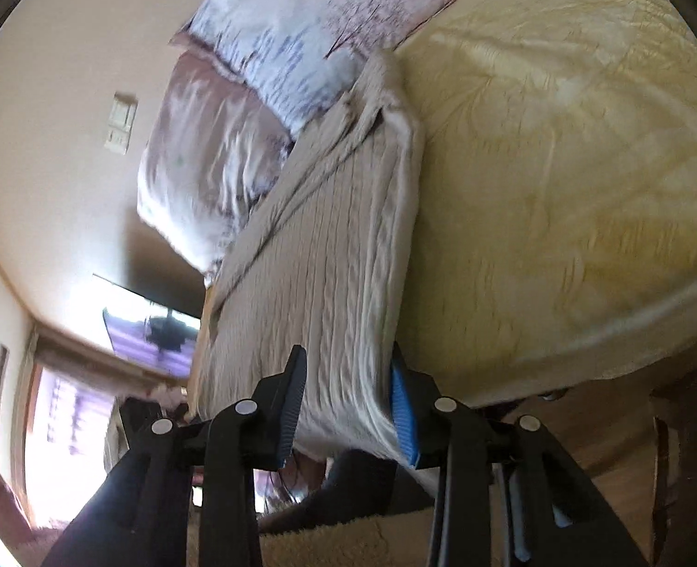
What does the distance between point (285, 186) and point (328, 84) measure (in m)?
0.17

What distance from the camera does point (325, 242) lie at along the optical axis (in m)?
0.22

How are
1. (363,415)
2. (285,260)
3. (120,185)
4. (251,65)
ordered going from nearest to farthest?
(363,415)
(285,260)
(251,65)
(120,185)

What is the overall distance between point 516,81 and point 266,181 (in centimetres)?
47.8

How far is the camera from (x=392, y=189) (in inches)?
6.07

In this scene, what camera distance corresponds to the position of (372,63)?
0.865 feet

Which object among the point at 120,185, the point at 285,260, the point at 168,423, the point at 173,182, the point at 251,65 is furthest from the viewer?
the point at 120,185

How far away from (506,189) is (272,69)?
0.41m

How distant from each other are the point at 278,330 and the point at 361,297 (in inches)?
4.32

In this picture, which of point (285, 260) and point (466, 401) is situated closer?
point (466, 401)

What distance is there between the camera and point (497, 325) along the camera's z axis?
95mm

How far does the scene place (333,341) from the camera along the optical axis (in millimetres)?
159

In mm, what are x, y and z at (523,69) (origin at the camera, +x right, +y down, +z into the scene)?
(105, -127, 109)

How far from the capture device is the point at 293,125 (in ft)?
1.33

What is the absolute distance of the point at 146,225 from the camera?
829 mm

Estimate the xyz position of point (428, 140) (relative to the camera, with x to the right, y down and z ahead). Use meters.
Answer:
(0.053, -0.095, 0.169)

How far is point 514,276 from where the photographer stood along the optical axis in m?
0.10

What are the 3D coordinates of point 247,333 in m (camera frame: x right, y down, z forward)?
(-0.114, 0.056, 0.305)

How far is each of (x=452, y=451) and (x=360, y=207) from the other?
16.2cm

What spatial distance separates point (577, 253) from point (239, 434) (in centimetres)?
11.9

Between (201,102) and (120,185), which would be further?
(120,185)

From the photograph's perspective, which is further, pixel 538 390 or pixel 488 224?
pixel 488 224

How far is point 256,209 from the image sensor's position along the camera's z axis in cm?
53.1
